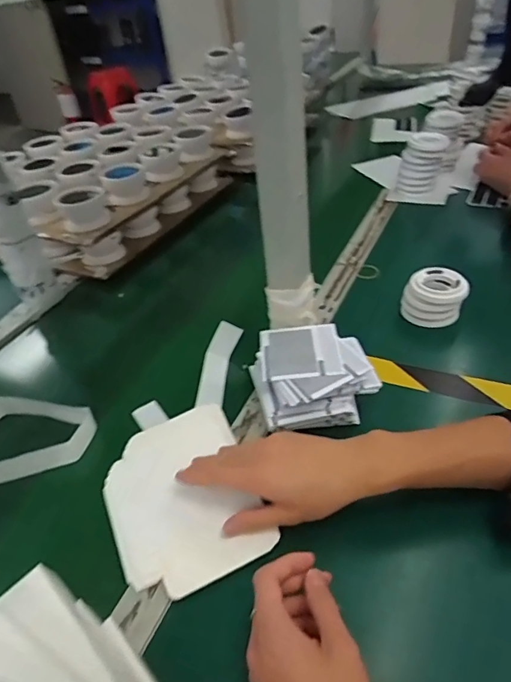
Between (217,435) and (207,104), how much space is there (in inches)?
39.08

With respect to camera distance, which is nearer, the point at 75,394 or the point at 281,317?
the point at 281,317

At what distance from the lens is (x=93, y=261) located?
2.794 feet

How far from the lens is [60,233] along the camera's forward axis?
2.755ft

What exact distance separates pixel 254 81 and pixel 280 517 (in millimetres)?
369

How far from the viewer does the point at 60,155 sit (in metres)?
1.009

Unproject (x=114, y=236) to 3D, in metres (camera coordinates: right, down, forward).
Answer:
(-0.244, -0.177, 0.849)

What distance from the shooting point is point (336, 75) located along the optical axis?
1.753 metres

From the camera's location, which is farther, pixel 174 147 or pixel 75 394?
pixel 174 147

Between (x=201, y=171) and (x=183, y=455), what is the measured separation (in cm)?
68.8

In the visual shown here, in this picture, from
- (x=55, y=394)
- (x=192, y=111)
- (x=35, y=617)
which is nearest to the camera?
(x=35, y=617)

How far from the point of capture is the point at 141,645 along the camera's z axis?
365mm

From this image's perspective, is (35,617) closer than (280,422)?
Yes

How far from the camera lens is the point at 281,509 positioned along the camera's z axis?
397mm

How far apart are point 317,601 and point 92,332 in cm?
66.2

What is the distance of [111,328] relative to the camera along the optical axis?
88.9cm

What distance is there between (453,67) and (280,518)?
1.771 m

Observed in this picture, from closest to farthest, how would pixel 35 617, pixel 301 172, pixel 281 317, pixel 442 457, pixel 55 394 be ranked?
pixel 35 617 < pixel 442 457 < pixel 301 172 < pixel 281 317 < pixel 55 394

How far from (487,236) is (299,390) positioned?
1.911 ft

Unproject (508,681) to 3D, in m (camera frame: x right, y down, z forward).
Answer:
(0.228, 0.307, 0.409)

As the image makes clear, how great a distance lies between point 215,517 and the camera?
1.440 ft

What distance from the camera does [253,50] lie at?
397 mm

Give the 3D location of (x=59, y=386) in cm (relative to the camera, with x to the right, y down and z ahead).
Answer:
(-34.2, 8.2, 84.0)
